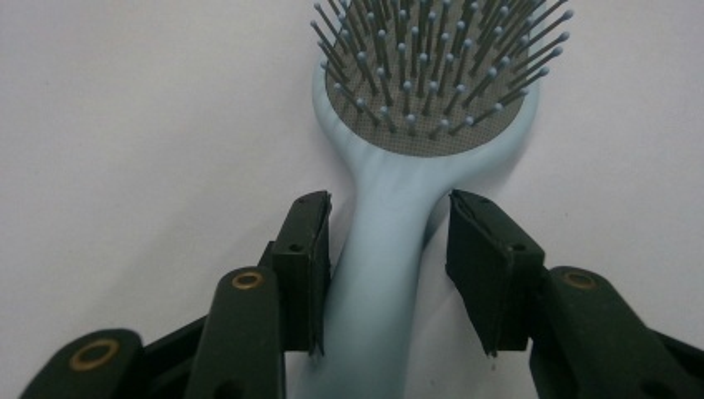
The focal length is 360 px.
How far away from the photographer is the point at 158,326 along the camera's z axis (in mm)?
108

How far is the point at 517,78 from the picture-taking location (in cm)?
9.0

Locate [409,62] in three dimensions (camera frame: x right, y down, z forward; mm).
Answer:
(14, -34, 89)

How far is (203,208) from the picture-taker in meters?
0.121

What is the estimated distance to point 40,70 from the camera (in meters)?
0.148

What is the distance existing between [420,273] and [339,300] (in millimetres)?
36

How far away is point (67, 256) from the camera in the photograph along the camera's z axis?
11.8cm

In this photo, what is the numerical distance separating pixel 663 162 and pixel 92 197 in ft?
0.637

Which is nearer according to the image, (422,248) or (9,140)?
(422,248)

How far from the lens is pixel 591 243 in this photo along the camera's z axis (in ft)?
0.360

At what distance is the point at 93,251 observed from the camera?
118 millimetres

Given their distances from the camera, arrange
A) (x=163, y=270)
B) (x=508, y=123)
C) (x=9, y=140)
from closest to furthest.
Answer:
1. (x=508, y=123)
2. (x=163, y=270)
3. (x=9, y=140)

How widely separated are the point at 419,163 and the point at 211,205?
0.072 m

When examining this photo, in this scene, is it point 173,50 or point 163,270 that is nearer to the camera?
point 163,270

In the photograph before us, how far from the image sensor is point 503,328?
0.072m

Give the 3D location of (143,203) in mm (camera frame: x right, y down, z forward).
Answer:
(-72, 1, 123)

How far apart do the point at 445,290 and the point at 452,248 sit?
0.023 metres

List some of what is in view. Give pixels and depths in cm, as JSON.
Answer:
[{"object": "handle", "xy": [382, 250], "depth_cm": 8.5}]
